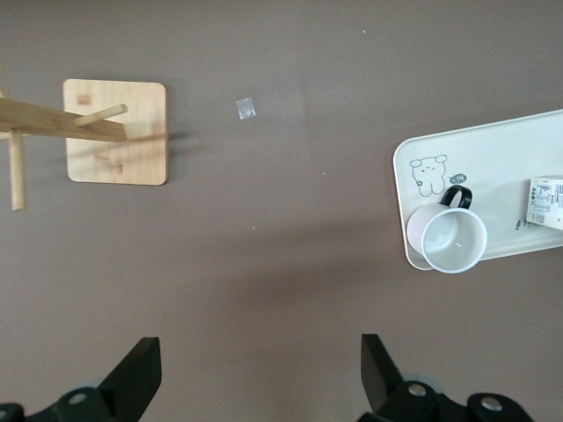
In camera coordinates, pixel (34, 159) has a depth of 56cm.
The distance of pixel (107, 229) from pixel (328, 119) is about 41cm.
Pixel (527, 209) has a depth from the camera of 56cm.
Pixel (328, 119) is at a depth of 54cm.
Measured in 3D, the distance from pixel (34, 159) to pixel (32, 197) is 6cm.
